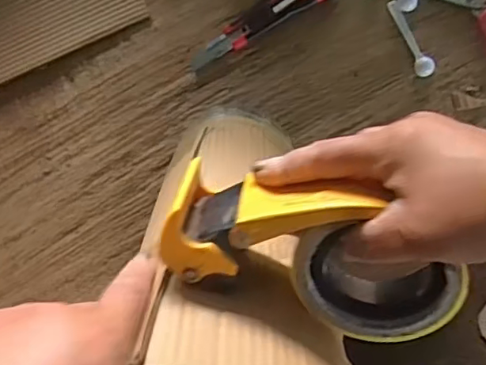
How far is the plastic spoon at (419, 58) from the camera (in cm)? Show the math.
Edge pixels: (394, 0), (428, 77)
Actual size across the view ≈ 9.4 cm
Apparent size = √((428 − 394)² + (77 − 0)²) = 84 px
Focal length ≈ 560 px
Depth = focal length × actual size / apparent size = 560 × 9.4 / 84 = 62.7 cm
